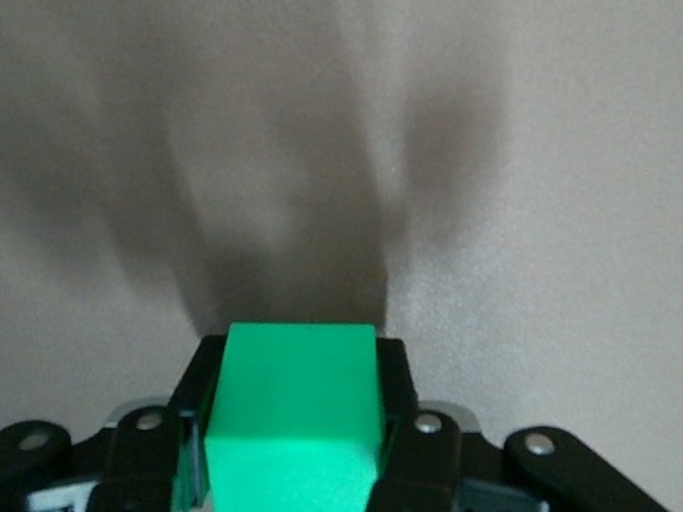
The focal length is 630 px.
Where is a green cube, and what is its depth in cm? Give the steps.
Pixel: (296, 427)
Endpoints: (207, 433), (381, 433)
Size in the image = 381 − 207 = 174 px
Real size ≈ 3.3 cm
Depth = focal length × real size / size in the image = 630 × 3.3 / 174 = 11.9 cm
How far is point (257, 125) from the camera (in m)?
0.15
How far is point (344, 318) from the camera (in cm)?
16.8
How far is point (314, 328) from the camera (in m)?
0.14
